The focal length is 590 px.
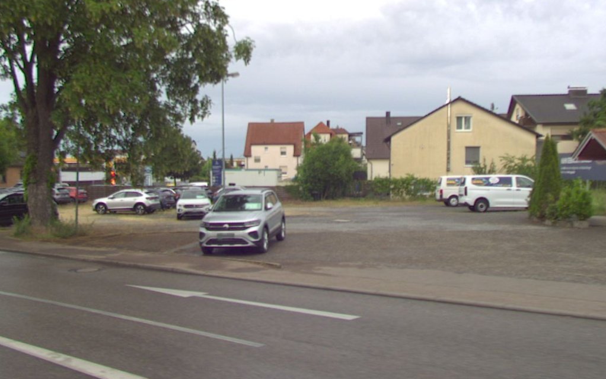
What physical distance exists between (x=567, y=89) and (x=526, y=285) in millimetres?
69563

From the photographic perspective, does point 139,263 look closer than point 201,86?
Yes

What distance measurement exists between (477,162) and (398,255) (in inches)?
1481

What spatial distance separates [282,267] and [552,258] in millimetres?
6006

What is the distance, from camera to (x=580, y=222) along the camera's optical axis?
65.6ft

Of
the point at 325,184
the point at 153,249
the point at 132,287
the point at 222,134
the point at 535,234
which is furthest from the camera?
the point at 325,184

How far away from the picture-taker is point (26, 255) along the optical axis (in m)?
15.9

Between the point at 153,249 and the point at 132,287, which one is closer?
the point at 132,287

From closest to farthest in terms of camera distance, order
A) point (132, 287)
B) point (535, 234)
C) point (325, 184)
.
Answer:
point (132, 287), point (535, 234), point (325, 184)

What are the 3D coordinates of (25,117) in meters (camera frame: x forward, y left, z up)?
(22.54, 10.73, 2.68)

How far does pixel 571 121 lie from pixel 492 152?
2181cm

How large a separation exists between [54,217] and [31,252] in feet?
15.3

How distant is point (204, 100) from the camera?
21678 mm

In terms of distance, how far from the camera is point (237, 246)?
14.8 metres

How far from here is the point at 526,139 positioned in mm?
49147

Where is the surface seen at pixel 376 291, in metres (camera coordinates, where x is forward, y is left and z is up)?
(9.14, -1.12, -1.53)

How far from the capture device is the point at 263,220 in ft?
50.4

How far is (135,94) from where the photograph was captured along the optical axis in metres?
20.2

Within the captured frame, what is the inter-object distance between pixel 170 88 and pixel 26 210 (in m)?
6.60

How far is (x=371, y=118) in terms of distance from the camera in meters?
74.8

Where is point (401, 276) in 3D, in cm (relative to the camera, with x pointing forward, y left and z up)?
(1096, -180, -155)

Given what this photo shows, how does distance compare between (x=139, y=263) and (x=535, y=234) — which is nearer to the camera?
(x=139, y=263)

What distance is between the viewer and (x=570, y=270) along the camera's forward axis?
11.7m
